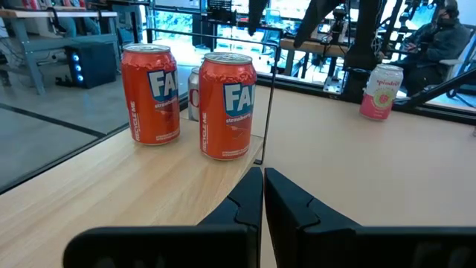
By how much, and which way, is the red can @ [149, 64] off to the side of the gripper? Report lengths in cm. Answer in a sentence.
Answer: The off-center distance of the red can @ [149, 64] from the gripper centerline is 11.4 cm to the left.
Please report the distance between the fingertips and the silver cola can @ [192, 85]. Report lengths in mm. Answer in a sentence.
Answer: The Euclidean distance from the gripper fingertips to the silver cola can @ [192, 85] is 313 mm.
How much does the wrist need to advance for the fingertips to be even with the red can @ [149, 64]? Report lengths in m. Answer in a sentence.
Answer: Along where the gripper points, the separation between its tips and the red can @ [149, 64] is 0.189 m.
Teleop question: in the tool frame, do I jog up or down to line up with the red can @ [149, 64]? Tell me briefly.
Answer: Shift up.
